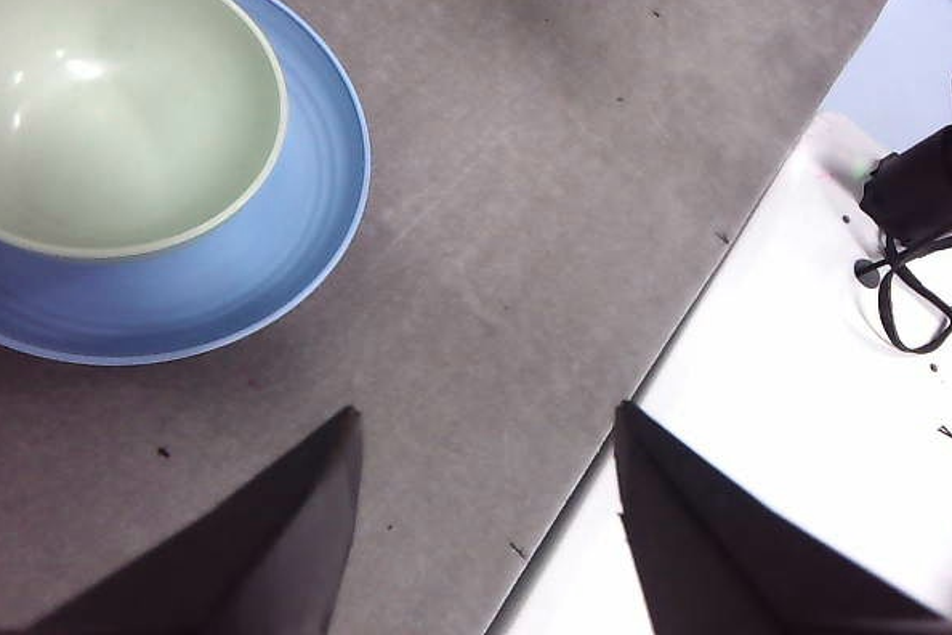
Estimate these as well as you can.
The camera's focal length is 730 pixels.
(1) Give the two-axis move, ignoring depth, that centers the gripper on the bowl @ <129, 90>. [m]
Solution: I'd say 0.150 metres left and 0.027 metres up.
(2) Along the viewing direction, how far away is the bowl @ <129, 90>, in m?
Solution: Around 0.301 metres.
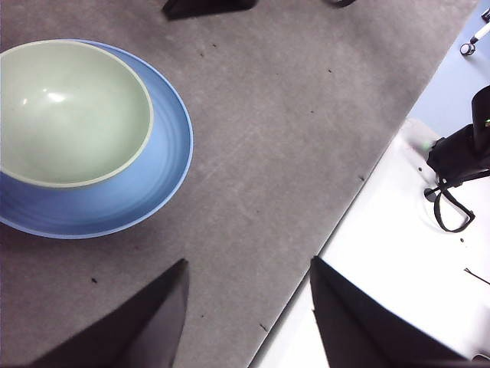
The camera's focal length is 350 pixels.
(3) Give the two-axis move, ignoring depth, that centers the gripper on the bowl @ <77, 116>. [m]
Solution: I'd say 0.150 metres left and 0.020 metres up.
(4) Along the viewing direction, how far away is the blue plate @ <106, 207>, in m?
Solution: Around 0.289 metres.
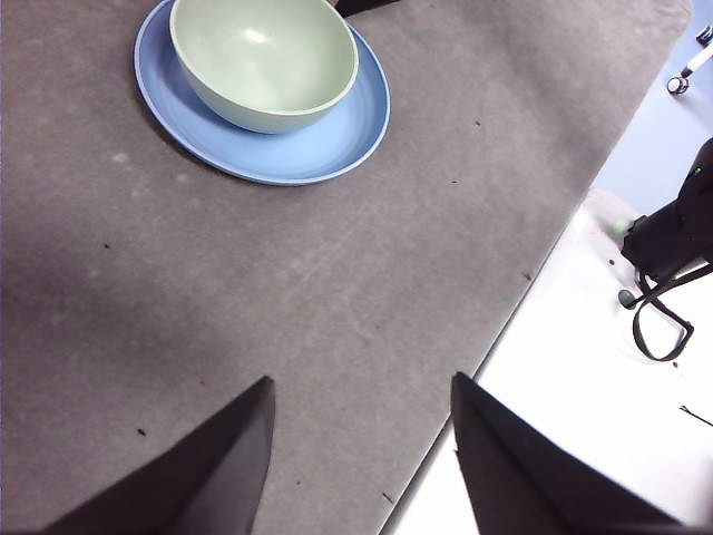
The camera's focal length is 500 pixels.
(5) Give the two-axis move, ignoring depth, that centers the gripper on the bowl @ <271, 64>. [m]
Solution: I'd say 0.082 metres left and 0.083 metres up.
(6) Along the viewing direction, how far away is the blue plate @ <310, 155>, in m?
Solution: Around 0.413 metres.
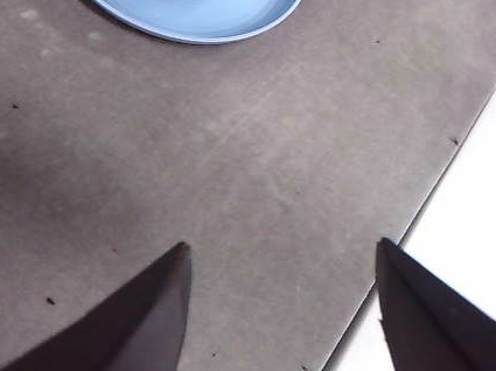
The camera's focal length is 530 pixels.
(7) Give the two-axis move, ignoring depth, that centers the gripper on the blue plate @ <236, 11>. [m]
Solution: I'd say 0.040 metres left and 0.012 metres up.
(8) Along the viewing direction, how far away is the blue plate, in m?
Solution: Around 0.417 metres.
